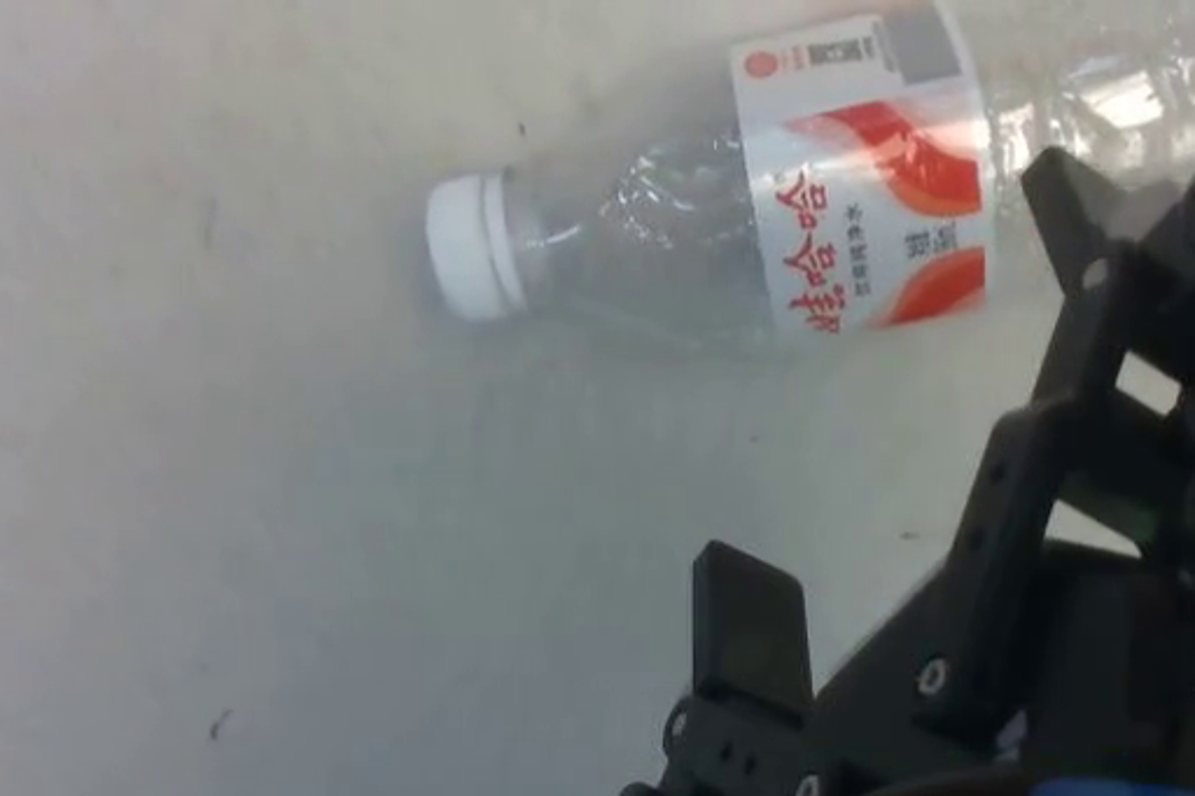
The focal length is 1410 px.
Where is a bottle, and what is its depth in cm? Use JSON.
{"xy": [808, 180], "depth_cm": 28.6}
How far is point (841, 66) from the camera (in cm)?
29.3
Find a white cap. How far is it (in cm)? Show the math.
Pixel: (472, 246)
Edges: (461, 178), (485, 320)
Size in the image = √((485 - 461)² + (320 - 178)²) = 144 px
Actual size ≈ 3.1 cm
Depth = focal length · actual size / size in the image = 1410 · 3.1 / 144 = 30.4 cm
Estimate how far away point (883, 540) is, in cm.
42.2
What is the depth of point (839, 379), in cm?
38.7
